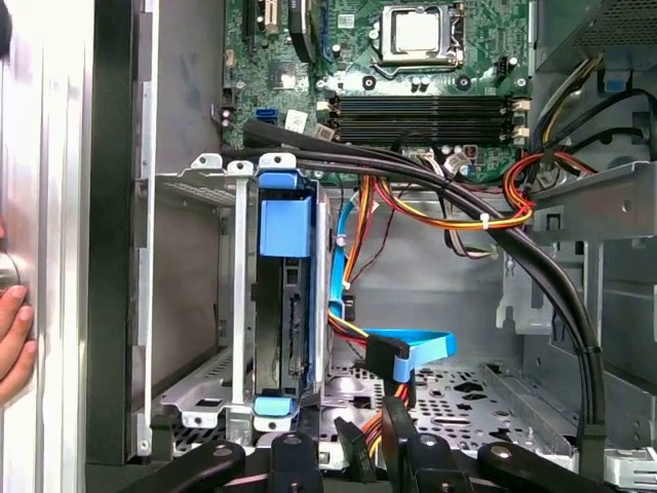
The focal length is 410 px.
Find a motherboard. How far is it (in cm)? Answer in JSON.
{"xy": [418, 77], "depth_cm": 32.2}
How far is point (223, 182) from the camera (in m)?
0.212
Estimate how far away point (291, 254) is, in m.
0.188
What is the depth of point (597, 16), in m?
0.248
